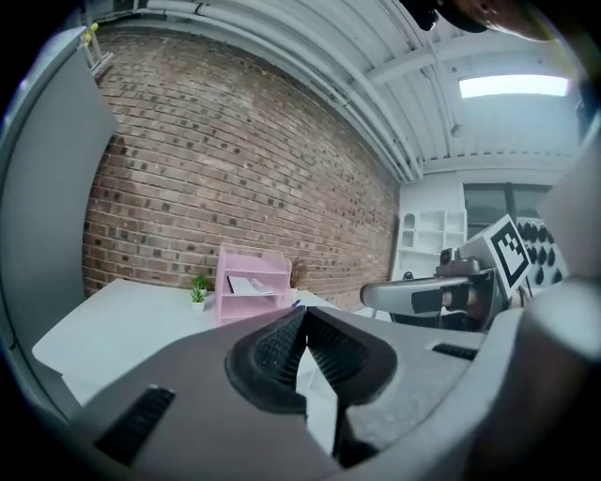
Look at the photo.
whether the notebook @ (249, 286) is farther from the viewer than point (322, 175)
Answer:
No
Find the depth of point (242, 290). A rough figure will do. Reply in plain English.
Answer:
Estimated at 43 cm.
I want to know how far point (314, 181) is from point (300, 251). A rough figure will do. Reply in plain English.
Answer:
roughly 55 cm
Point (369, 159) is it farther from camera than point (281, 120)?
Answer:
Yes
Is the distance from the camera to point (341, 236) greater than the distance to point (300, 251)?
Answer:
Yes
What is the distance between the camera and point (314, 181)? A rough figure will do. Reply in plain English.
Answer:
It's about 106 cm away.
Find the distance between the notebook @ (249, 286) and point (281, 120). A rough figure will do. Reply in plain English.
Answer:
Close to 107 cm.
